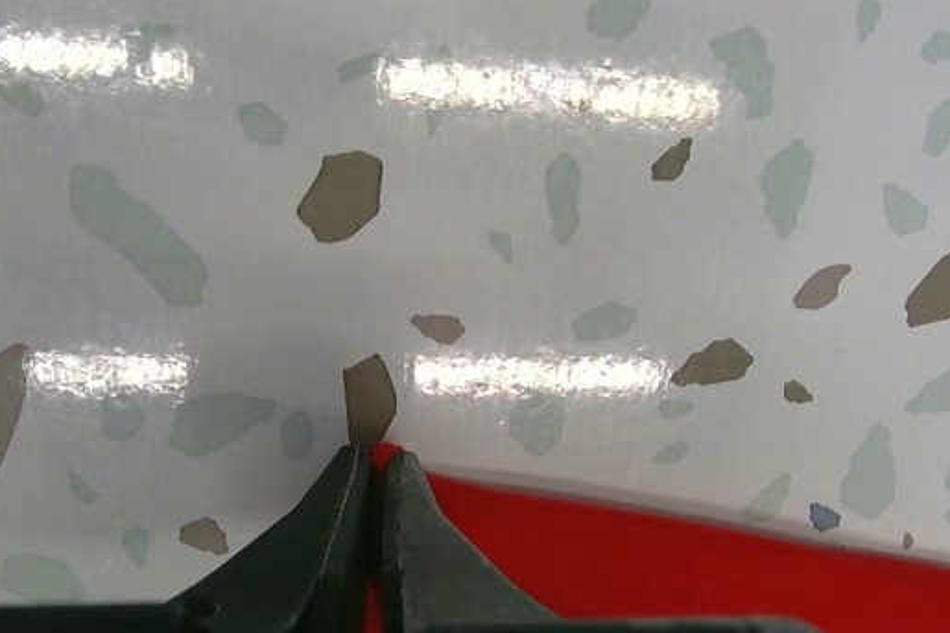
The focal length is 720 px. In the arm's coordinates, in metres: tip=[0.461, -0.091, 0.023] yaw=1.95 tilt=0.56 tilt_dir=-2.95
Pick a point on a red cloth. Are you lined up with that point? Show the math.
Red cloth: pixel (908, 622)
Going straight down, the gripper lands at: (375, 447)
Error right in the image: about 0.149 m
Error up in the image: about -0.064 m
Image right, in the arm's axes = (cos(yaw), sin(yaw)) = (cos(1.95), sin(1.95)) = (-0.370, 0.929)
Image up, in the arm's axes = (-sin(yaw), cos(yaw)) = (-0.929, -0.370)
Move = error right * image right + error up * image up = 0.149 * (-0.370, 0.929) + (-0.064) * (-0.929, -0.370) = (0.004, 0.162) m
Goal = tip + move = (0.461, -0.091) + (0.004, 0.162) = (0.465, 0.071) m
Length of the move = sqrt(0.004^2 + 0.162^2) = 0.162 m
Lined up (within 0.02 m)? 0.162 >= 0.02, so no
